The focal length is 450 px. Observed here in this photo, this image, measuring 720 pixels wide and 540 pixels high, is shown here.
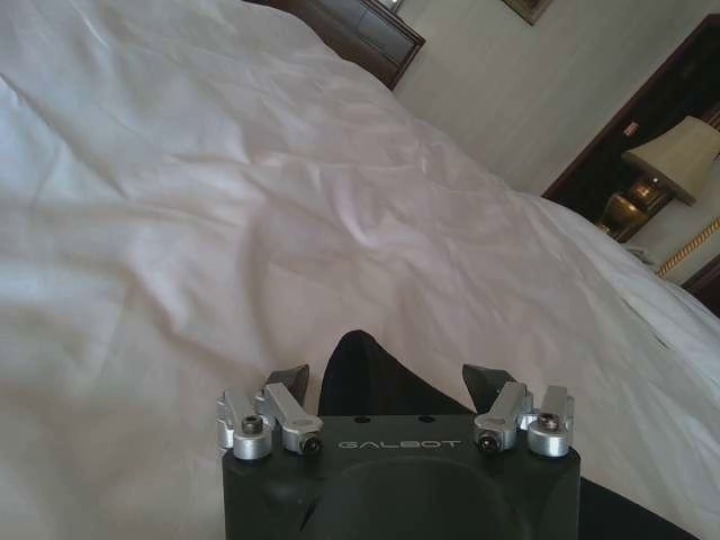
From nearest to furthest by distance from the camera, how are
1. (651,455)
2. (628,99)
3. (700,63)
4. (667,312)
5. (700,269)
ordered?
(651,455) → (667,312) → (700,269) → (700,63) → (628,99)

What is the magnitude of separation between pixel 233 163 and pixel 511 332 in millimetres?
296

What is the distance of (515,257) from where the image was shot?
26.37 inches

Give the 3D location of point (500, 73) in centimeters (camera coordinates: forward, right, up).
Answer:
(328.2, 103.0, 151.0)

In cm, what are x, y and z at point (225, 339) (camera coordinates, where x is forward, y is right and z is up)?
(20.1, -6.2, -2.9)

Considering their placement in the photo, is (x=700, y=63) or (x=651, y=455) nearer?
(x=651, y=455)

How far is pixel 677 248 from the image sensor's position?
2.276 m

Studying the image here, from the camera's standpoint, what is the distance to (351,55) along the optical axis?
2833mm

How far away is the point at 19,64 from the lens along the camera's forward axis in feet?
0.744

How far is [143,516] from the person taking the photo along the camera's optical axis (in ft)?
0.429

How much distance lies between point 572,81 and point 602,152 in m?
0.586

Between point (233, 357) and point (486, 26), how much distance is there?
3582 millimetres

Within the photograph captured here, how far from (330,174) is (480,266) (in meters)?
0.214

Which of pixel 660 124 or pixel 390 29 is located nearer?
pixel 390 29

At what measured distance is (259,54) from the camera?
0.720 m

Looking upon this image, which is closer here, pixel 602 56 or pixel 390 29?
pixel 390 29

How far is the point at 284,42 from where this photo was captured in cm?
93.7

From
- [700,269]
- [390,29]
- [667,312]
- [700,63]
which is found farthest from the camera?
[700,63]

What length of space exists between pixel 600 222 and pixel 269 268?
8.844 ft

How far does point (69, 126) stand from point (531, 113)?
3.691 metres

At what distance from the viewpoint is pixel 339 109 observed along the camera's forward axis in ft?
2.417

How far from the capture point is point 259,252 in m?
0.260

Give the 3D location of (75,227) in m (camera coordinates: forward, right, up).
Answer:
(0.207, -0.135, 0.023)
